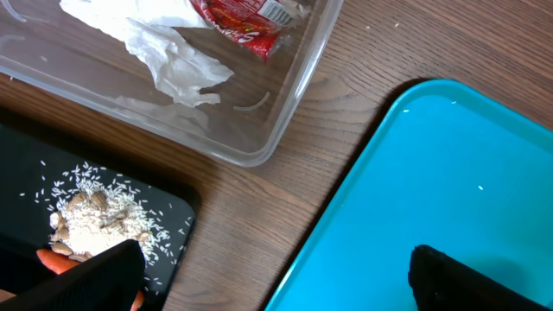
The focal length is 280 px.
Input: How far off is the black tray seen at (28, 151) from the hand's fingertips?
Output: around 33.7 cm
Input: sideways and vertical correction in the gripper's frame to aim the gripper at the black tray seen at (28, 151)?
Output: left by 26.7 cm, then down by 5.5 cm
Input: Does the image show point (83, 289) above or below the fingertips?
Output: below
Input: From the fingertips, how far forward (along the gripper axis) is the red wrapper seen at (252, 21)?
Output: around 17.8 cm
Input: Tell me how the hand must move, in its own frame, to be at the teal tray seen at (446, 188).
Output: right by 17.6 cm, then down by 8.7 cm, then forward by 17.6 cm
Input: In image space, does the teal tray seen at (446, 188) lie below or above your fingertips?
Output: above
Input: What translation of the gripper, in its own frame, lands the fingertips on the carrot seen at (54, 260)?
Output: left by 25.6 cm, then down by 17.7 cm, then forward by 16.3 cm
